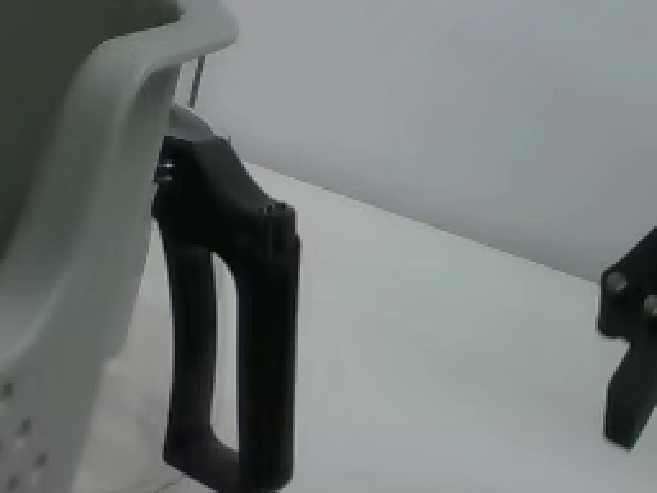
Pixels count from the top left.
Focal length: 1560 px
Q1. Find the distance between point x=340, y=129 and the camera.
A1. 90.0 centimeters

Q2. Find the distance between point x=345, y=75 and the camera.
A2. 89.2 centimeters

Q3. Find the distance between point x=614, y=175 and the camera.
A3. 85.6 centimeters

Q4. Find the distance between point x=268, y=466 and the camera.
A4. 48.5 centimeters

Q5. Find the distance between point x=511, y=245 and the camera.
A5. 88.3 centimeters

